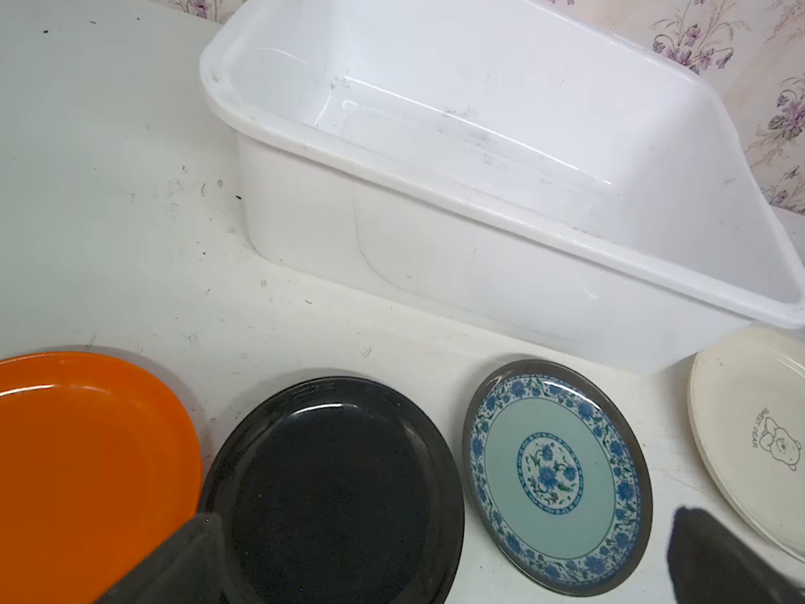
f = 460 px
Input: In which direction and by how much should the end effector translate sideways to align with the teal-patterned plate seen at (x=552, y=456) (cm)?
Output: Right by 7.6 centimeters
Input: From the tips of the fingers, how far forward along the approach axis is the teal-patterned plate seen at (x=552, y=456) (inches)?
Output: 7.4 inches
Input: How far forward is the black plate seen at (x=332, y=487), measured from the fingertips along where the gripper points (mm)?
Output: 130 millimeters
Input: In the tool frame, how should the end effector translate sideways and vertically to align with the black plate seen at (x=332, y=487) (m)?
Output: Left by 0.071 meters, then down by 0.143 meters
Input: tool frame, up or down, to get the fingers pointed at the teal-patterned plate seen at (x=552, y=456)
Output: Down
